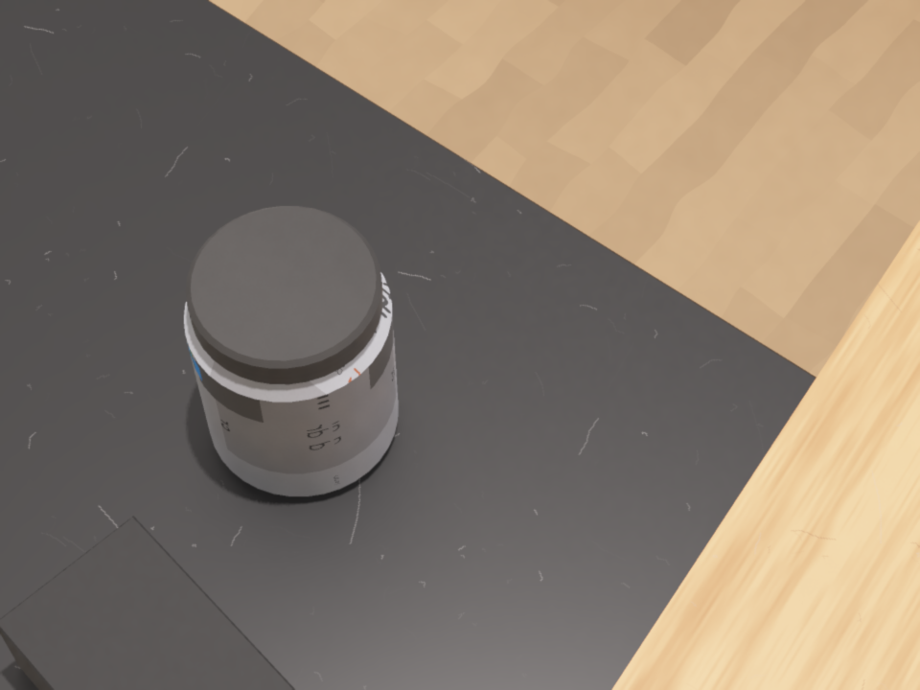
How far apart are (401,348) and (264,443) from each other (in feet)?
0.322

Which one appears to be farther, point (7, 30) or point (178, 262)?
point (7, 30)

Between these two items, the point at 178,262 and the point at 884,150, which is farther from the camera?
the point at 884,150

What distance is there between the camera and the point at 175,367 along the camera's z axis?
0.725m

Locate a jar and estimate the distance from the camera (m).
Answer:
(293,350), 0.612 m

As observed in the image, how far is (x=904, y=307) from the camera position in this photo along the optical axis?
74.0 cm

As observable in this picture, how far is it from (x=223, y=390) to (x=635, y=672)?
0.186 m

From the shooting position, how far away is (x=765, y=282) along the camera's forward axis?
1.664 metres

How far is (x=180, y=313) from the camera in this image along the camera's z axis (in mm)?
739

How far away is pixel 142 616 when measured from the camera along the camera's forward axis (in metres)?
0.621

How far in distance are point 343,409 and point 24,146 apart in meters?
0.240

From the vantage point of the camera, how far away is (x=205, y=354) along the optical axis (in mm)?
630

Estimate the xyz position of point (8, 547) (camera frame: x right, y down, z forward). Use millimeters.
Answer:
(-176, 79, 682)

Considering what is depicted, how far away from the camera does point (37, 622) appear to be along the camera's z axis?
24.40 inches

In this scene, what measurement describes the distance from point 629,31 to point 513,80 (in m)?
0.140

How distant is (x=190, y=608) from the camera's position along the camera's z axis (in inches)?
24.52

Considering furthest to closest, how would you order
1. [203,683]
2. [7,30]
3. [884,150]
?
[884,150] > [7,30] > [203,683]

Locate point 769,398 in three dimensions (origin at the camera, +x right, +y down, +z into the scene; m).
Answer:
(0.127, 0.022, 0.717)
